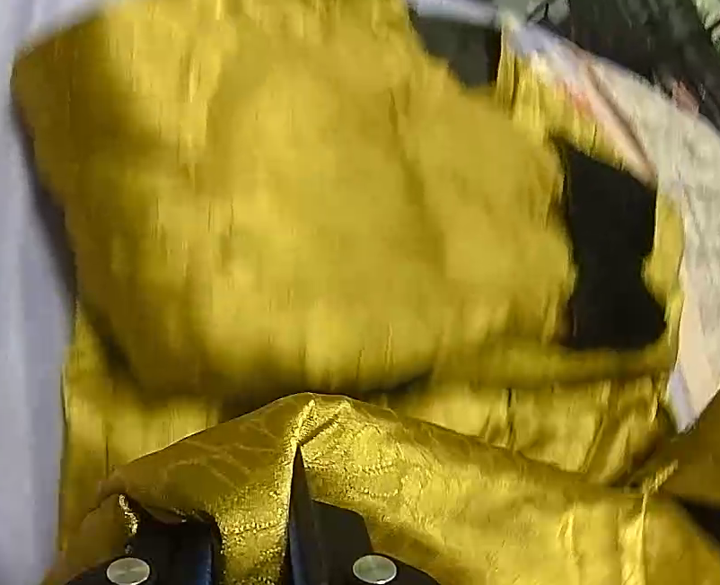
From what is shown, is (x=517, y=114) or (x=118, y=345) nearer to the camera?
(x=118, y=345)

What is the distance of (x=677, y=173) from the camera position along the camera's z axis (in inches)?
23.77

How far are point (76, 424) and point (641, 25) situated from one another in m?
1.15

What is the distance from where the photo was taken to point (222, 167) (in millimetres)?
186

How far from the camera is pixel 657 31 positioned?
0.85 metres

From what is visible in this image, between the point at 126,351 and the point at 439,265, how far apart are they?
13.9 cm

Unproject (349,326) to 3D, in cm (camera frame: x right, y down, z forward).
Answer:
(-0.4, 1.2, 20.0)

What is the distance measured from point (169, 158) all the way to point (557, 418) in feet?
0.86

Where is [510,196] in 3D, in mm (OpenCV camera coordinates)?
(86, -54, 300)

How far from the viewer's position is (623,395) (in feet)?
1.18

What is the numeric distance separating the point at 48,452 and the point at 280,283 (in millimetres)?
104

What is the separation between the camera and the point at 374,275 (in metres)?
0.22

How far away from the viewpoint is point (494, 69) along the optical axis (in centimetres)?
39.0

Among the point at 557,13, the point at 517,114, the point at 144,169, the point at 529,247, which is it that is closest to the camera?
the point at 144,169

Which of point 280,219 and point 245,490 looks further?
point 280,219

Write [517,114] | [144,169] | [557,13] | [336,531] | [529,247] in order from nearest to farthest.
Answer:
1. [336,531]
2. [144,169]
3. [529,247]
4. [517,114]
5. [557,13]

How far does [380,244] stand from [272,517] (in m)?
0.15

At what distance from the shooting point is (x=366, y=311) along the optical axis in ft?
0.68

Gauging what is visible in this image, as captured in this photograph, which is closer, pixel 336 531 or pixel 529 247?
pixel 336 531

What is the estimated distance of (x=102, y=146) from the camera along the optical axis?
0.554 feet

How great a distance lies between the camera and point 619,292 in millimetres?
344

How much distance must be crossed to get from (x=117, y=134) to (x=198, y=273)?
58mm

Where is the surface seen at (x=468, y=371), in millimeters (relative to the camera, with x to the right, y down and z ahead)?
(53, 38, 262)
